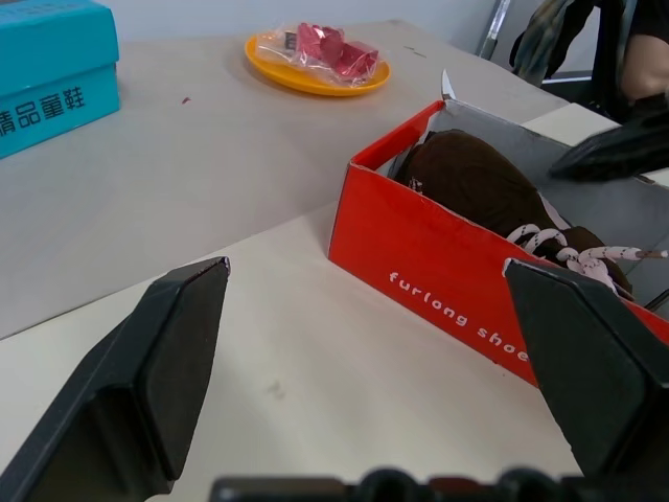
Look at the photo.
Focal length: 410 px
Along the camera's optical axis, how much farther is point (408, 51) than point (305, 213)?
Estimated 33.6 centimeters.

Along the camera's optical axis, how much farther is point (536, 202) than point (442, 451)?
Estimated 3.4 centimeters.

Along the camera's optical axis, how much farther is point (318, 288) than point (624, 306)?
Estimated 19.0 centimeters.

